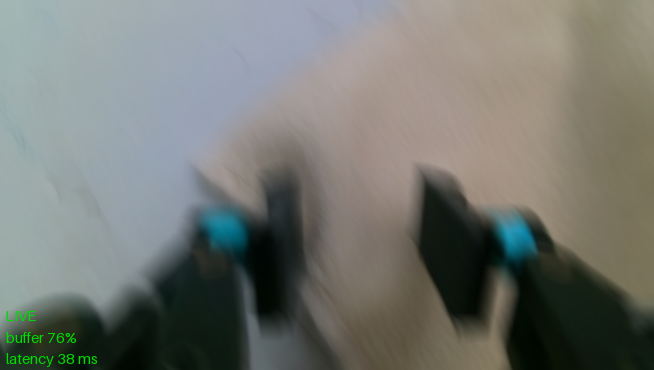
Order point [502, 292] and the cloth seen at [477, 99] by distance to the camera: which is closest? point [502, 292]
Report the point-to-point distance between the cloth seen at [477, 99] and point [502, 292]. 9.3cm
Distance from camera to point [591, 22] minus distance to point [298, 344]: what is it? 6.8cm
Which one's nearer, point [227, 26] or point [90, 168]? point [90, 168]
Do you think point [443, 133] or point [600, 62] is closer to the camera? point [443, 133]
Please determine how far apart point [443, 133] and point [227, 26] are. 11.1cm
